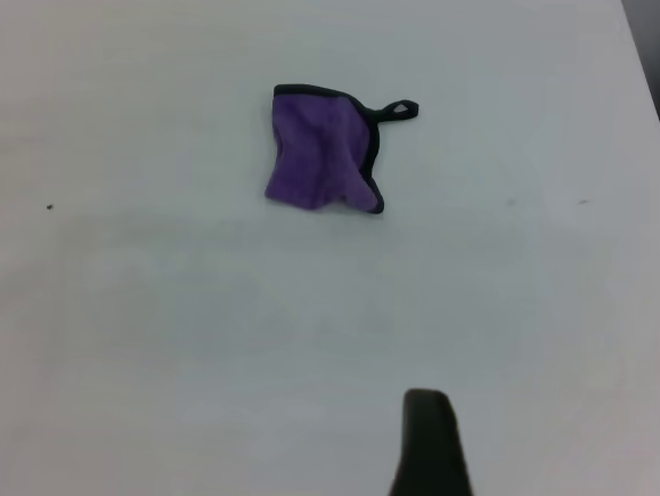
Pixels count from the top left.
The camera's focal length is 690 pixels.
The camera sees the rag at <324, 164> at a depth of 569 millimeters.
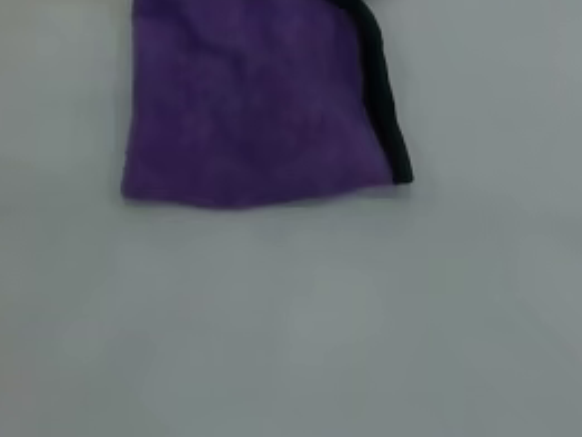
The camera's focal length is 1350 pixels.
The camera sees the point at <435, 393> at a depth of 509 millimeters.
